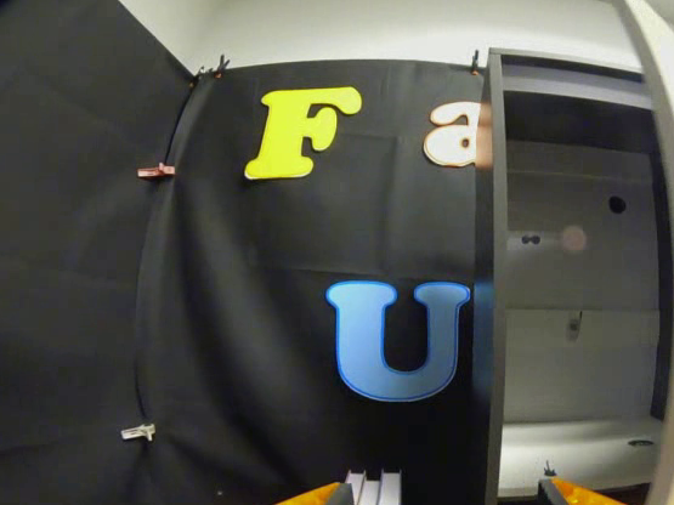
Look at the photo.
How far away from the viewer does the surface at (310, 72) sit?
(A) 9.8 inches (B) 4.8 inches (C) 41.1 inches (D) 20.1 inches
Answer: C
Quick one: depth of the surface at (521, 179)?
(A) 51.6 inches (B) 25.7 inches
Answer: B
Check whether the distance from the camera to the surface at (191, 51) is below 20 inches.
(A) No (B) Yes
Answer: A
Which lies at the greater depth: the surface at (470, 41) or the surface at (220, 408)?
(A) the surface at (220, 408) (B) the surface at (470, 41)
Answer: B
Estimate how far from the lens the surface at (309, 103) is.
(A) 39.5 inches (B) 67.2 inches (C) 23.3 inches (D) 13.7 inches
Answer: A
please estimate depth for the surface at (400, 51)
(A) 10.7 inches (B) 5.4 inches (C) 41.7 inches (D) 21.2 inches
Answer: C
